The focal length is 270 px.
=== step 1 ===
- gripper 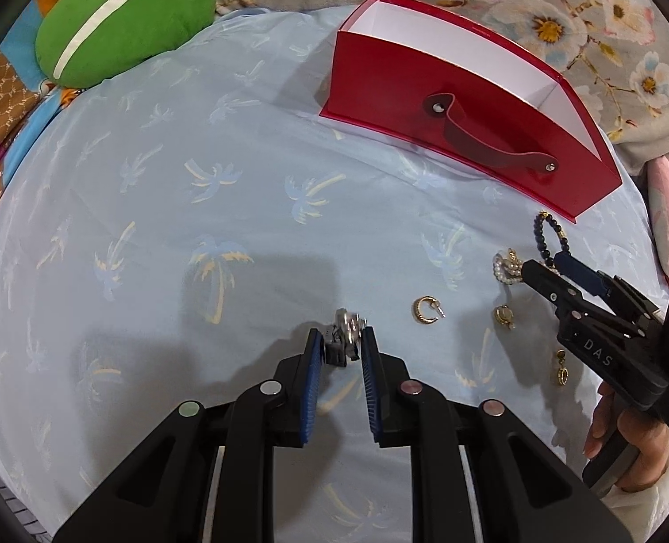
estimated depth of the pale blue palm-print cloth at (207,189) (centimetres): 17.8
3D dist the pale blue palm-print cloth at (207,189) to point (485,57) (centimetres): 43.5
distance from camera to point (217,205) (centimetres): 17.4
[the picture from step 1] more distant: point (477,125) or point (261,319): point (477,125)
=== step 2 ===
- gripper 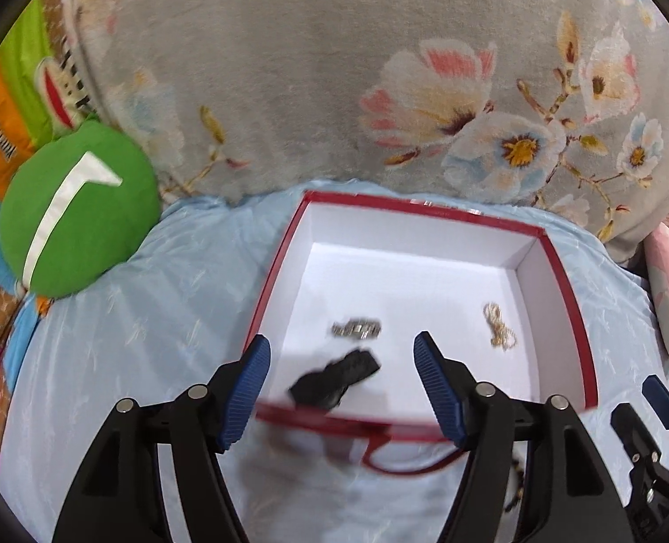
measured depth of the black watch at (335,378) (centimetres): 23.3
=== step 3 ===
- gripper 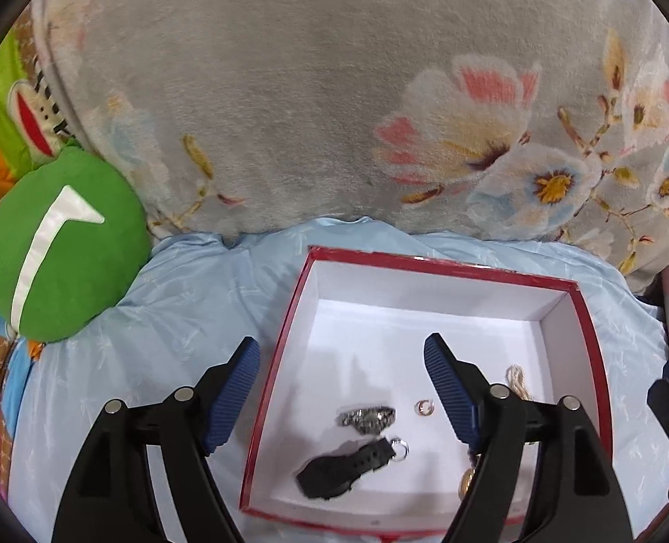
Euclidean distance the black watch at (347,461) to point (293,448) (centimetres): 6.3
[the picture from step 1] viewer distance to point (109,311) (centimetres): 13.3
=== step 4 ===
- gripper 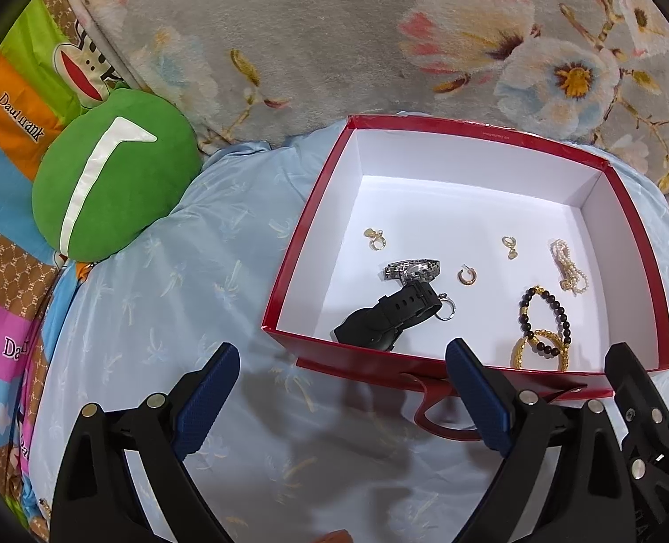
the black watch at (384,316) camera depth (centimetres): 20.5
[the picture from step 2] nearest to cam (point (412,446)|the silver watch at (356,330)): point (412,446)
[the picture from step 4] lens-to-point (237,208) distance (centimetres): 34.8
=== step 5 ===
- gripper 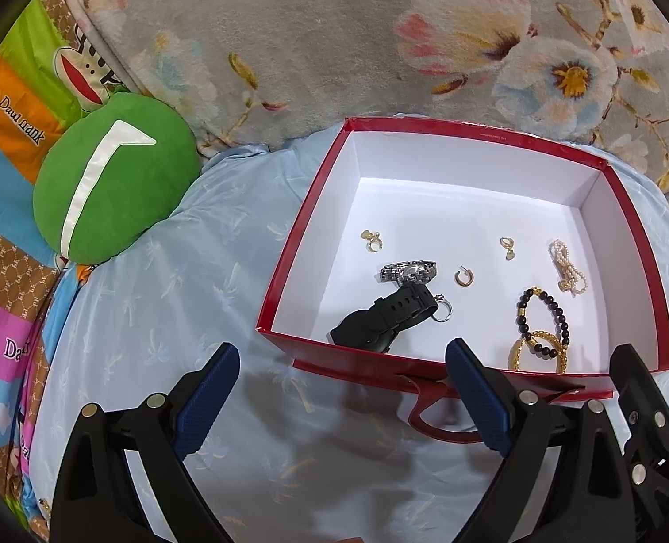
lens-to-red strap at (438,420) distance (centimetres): 18.0
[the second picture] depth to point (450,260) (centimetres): 36.2
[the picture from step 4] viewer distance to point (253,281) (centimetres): 28.5
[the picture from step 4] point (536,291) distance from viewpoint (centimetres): 21.4
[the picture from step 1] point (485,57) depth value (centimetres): 27.4
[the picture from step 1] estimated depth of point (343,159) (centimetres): 20.5
